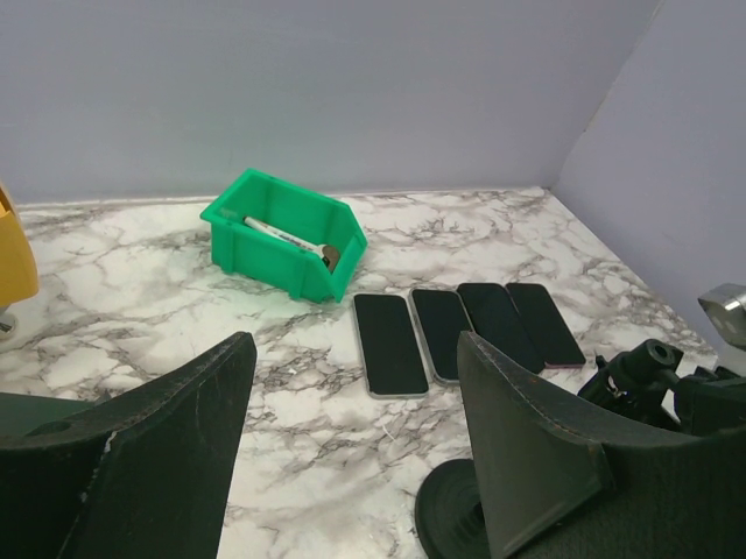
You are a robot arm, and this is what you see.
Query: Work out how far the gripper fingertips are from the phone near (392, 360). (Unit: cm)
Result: roughly 38.0 centimeters
